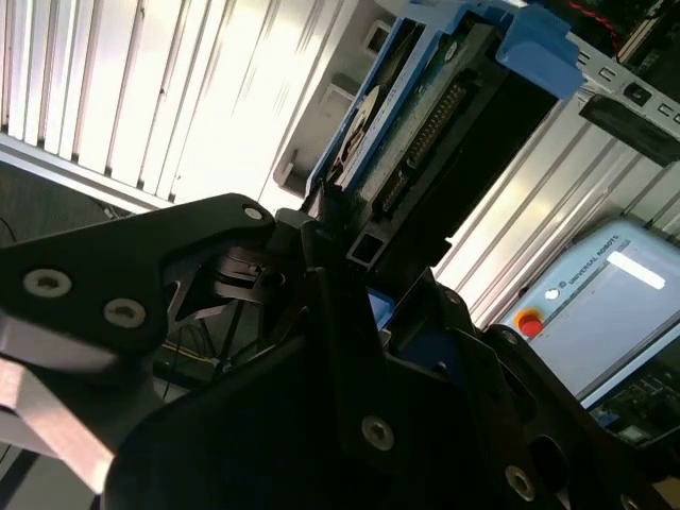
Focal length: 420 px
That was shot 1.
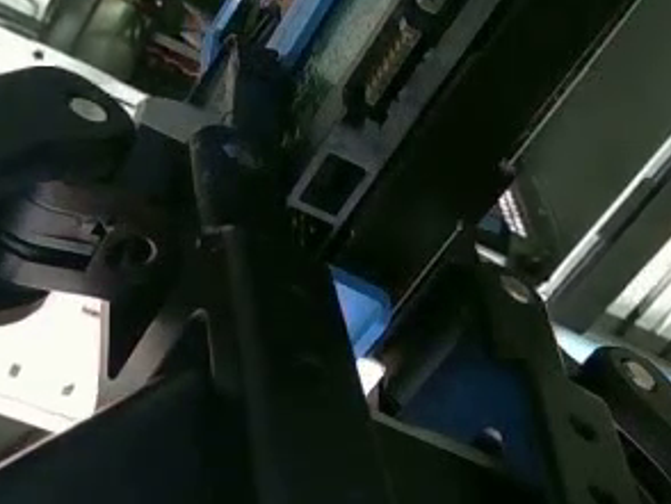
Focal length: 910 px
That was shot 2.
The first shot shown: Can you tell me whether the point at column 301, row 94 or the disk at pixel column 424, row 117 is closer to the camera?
disk at pixel column 424, row 117
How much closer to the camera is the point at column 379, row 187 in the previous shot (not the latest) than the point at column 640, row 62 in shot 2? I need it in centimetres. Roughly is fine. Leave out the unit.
30
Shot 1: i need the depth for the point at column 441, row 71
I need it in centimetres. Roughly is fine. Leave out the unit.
11
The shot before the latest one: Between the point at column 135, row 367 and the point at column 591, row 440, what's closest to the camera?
point at column 135, row 367
